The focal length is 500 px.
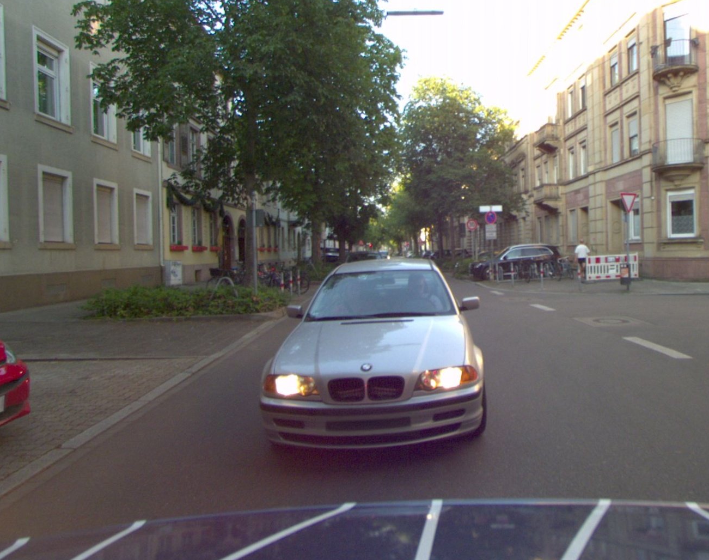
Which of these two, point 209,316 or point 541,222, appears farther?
point 541,222

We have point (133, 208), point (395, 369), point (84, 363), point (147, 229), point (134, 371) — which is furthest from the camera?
point (147, 229)

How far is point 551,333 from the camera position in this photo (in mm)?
8776

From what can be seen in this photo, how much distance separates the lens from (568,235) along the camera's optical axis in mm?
27200

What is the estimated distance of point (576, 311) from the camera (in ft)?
38.2

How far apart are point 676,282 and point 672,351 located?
483 inches

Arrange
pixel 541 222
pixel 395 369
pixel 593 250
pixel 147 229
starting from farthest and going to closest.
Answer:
1. pixel 541 222
2. pixel 593 250
3. pixel 147 229
4. pixel 395 369

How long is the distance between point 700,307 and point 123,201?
18.7 m

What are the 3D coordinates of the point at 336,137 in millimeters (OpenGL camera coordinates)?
(-312, 3930, -13696)

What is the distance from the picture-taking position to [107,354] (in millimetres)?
9171

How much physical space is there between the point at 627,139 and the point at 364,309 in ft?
61.3

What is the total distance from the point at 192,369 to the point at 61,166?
1077 cm

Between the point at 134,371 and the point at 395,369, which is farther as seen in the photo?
the point at 134,371

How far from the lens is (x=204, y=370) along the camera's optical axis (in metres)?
7.89

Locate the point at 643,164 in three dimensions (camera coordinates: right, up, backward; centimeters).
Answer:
(1179, 461, -1804)

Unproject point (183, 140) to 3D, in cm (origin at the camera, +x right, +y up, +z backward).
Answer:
(-741, 641, -2406)

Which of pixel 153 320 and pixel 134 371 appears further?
pixel 153 320

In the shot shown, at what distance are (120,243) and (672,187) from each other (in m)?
20.0

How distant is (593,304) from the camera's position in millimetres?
12810

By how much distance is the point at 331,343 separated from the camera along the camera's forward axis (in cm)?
435

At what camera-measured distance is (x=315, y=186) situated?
25416 millimetres

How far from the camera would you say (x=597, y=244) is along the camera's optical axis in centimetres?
2291

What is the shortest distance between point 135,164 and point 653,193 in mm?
19734
